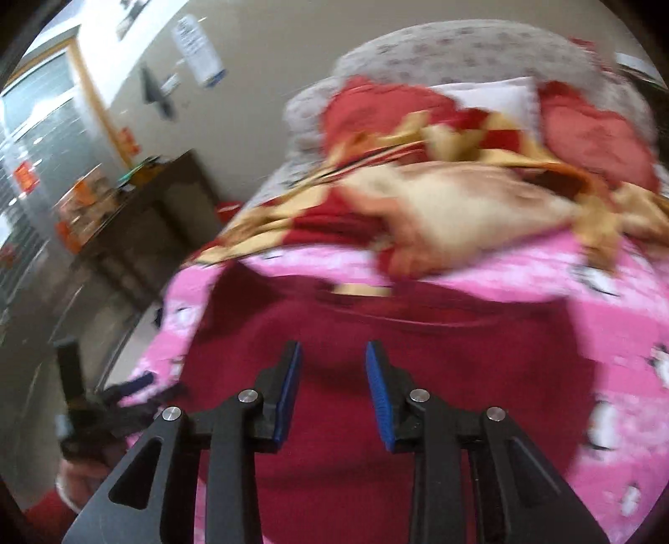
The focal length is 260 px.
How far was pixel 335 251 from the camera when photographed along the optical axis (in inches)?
11.50

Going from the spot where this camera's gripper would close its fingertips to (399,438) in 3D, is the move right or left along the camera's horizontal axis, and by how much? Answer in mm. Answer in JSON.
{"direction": "right", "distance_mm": 17}

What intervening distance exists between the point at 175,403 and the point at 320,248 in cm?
24.3

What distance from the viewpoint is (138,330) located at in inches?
63.90

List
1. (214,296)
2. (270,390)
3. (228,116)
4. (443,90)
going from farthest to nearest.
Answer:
(228,116) > (443,90) > (214,296) > (270,390)

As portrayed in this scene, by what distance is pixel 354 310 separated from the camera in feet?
0.72

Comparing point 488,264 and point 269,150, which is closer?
point 488,264

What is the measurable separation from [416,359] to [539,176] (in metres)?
0.24

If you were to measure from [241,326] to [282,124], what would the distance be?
1172 millimetres

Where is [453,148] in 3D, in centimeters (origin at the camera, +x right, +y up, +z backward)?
(16.5, 18.5, -29.8)

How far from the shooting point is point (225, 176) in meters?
1.47

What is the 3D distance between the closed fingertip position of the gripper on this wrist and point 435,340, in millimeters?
84

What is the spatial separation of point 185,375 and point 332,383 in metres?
0.18

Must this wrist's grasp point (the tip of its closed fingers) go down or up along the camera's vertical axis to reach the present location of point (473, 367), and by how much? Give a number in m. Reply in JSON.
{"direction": "down", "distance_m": 0.021}

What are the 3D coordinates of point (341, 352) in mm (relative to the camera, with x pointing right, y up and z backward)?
(5, -58, -205)

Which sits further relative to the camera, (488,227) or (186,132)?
(186,132)

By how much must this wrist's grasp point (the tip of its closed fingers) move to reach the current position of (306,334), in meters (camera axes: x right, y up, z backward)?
(-0.027, -0.011, -0.097)

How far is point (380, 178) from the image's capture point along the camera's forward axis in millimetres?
269

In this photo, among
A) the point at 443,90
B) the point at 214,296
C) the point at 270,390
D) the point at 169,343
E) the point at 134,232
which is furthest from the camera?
the point at 134,232

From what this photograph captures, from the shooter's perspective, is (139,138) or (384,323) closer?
(384,323)

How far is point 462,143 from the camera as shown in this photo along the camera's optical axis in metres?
0.30

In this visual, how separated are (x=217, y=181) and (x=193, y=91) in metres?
0.67

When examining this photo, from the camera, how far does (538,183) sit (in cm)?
20.2

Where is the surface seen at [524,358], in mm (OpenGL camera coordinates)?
(125, -51, -131)

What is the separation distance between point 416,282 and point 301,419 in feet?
0.49

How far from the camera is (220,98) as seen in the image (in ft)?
3.39

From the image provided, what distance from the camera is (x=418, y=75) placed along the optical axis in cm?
51.3
